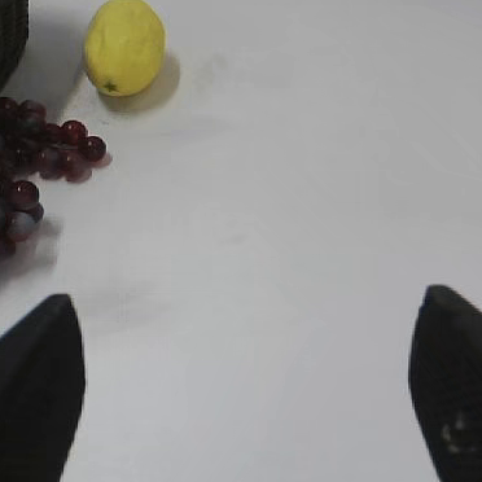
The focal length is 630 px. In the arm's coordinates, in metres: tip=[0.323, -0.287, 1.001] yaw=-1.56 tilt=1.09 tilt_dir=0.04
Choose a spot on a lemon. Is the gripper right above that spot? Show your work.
Lemon: at (126, 45)
Going straight down, the gripper lands: below the image
Gap right in the image: about -0.093 m
Gap up in the image: about 0.330 m
Image right, in the arm's axes = (cos(yaw), sin(yaw)) = (cos(-1.56), sin(-1.56)) = (0.011, -1.000)
Image up, in the arm's axes = (-sin(yaw), cos(yaw)) = (1.000, 0.011)
Move = gap right * image right + gap up * image up = -0.093 * (0.011, -1.000) + 0.330 * (1.000, 0.011) = (0.329, 0.097) m
Goal = tip + move = (0.323, -0.287) + (0.329, 0.097) = (0.652, -0.190) m
Distance to move = sqrt(0.329^2 + 0.097^2) = 0.343 m
Lined up (within 0.02 m)? 0.343 >= 0.02, so no
